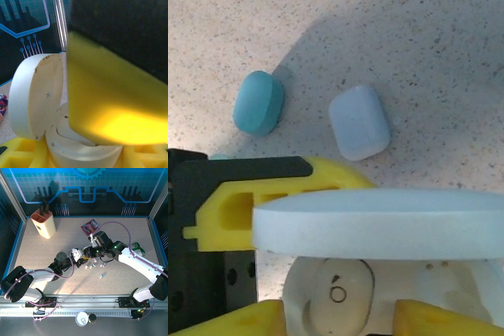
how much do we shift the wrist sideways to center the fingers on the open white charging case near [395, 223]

0.9 cm right

